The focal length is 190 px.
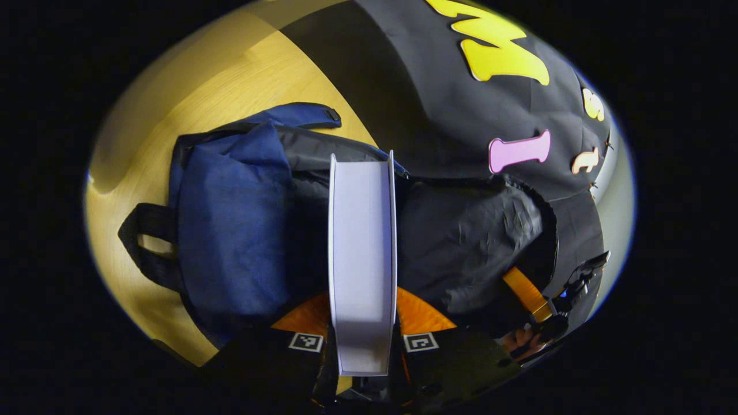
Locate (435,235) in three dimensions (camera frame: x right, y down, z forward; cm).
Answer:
(7.6, 3.3, 19.4)

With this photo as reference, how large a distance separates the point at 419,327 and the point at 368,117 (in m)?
0.523

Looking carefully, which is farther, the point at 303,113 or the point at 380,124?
the point at 380,124

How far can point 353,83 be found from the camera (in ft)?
1.112

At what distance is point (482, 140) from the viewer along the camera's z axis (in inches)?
16.73

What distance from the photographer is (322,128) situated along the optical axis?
28.4 centimetres

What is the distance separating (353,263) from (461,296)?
0.513 feet

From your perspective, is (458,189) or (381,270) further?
(458,189)

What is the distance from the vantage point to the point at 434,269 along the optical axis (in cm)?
18.8

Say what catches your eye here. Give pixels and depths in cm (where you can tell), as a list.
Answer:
- schoolbag (230, 230)
- book (362, 259): 10.4 cm
- wooden table (190, 86)

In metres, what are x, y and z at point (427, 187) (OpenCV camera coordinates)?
(0.073, -0.031, 0.216)

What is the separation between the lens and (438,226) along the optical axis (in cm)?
19.5

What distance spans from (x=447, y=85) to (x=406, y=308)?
0.487 m

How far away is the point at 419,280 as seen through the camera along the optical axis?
0.191 meters

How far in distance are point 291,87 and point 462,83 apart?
37.8 cm

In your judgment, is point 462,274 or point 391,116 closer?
point 462,274

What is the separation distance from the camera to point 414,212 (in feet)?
0.692

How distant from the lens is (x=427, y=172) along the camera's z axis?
63.4 cm
